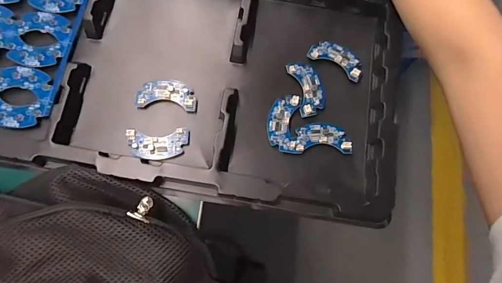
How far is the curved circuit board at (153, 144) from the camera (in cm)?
36.0
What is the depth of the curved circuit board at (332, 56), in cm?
39.9
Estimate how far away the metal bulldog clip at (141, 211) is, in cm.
31.1
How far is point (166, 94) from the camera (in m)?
0.371
